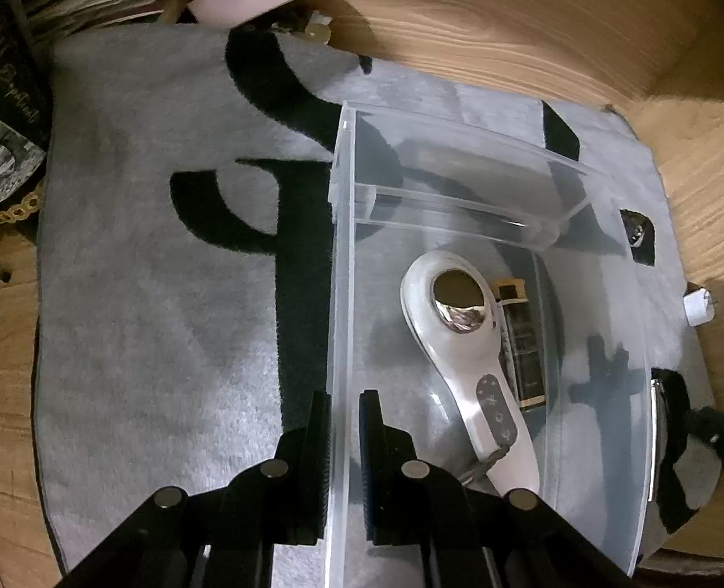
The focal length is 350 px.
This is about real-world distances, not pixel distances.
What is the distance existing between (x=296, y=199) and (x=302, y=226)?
0.019 m

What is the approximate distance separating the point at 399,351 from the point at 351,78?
0.633 ft

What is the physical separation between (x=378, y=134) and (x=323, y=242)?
0.230 ft

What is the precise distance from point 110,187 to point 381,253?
170 millimetres

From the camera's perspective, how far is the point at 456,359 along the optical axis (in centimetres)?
15.6

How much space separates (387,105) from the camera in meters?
0.224

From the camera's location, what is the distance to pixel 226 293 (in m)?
0.175

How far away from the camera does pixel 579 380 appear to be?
0.646 feet

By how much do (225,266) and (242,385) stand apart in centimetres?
6.5

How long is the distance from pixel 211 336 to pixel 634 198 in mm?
410

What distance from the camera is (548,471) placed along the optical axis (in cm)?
17.7

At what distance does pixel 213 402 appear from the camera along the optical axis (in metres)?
0.156

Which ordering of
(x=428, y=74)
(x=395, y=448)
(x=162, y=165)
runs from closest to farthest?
(x=395, y=448)
(x=162, y=165)
(x=428, y=74)

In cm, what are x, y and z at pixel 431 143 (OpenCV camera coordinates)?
(3.4, -7.3, 15.5)

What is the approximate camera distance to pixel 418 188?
7.50 inches

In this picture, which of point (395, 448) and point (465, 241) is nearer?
point (395, 448)

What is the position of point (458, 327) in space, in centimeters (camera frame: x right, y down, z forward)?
(4.4, 1.5, 15.4)

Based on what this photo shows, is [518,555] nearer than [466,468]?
Yes

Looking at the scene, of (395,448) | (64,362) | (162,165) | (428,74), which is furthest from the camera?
(428,74)

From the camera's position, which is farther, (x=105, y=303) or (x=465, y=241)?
(x=465, y=241)

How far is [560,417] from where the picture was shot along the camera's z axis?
0.190 meters

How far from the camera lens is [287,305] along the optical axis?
0.179m

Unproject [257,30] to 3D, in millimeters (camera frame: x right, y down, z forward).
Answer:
(-58, -153, 151)
